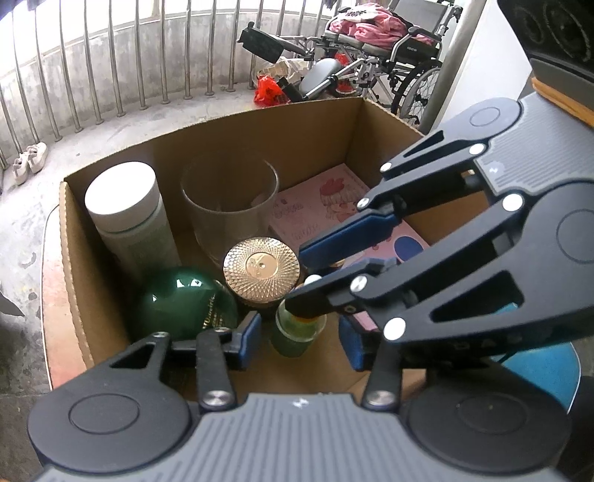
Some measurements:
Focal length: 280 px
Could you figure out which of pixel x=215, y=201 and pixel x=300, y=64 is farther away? pixel x=300, y=64
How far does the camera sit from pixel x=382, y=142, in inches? 11.5
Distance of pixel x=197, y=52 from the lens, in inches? 50.1
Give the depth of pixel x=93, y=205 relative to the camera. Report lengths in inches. 5.3
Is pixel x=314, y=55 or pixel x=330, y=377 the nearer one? pixel x=330, y=377
